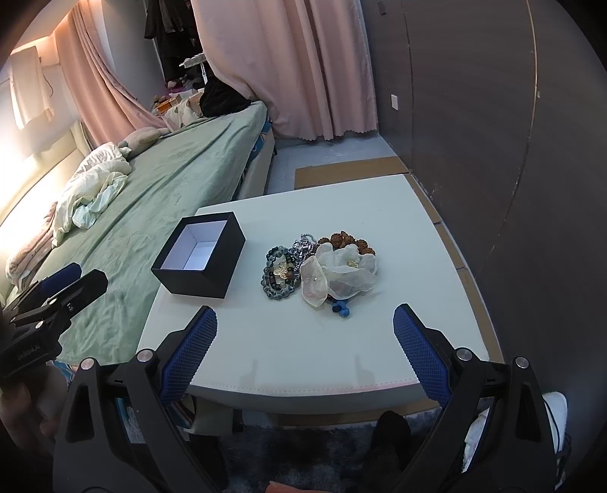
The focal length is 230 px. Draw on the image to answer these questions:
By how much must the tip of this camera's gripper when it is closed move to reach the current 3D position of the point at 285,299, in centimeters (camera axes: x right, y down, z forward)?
(-2.5, 3.4, 15.9)

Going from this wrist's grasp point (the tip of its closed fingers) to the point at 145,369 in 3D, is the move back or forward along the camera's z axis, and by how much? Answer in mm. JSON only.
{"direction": "back", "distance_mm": 73}

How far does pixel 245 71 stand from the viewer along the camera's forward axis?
49.24 inches

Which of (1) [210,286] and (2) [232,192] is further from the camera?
(2) [232,192]

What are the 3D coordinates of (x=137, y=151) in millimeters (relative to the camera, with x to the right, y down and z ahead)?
(-1298, -718, 1370)

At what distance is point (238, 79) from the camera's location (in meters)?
1.266

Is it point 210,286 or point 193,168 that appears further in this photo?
point 193,168

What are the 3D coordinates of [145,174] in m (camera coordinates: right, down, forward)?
(-0.760, -0.331, 0.896)

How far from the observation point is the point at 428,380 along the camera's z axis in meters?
0.067

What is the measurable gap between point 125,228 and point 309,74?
1.482 meters

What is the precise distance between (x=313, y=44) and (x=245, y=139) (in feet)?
3.050

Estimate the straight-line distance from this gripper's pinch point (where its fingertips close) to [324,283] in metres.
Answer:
0.114

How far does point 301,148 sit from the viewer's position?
69.08 inches

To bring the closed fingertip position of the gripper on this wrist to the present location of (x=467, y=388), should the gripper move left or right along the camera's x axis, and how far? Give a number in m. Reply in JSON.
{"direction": "right", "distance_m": 0.048}

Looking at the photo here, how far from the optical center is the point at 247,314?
28.2 cm

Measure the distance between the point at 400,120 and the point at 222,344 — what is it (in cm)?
141.8

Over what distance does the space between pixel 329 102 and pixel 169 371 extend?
5.851ft

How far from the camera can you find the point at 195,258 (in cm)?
37.4

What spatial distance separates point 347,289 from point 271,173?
4.637 feet

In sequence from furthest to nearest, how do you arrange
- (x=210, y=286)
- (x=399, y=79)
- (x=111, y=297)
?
(x=399, y=79) > (x=111, y=297) > (x=210, y=286)

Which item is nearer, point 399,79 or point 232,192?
point 232,192

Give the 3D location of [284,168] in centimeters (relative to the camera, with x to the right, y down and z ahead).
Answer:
(-13.6, -52.1, 156.0)

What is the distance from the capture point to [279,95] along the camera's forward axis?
1.484 metres

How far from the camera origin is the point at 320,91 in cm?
138.3

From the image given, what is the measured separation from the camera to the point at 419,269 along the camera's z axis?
0.892 feet

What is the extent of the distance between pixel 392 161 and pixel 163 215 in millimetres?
1321

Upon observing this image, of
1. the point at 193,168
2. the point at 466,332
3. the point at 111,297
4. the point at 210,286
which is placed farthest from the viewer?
the point at 193,168
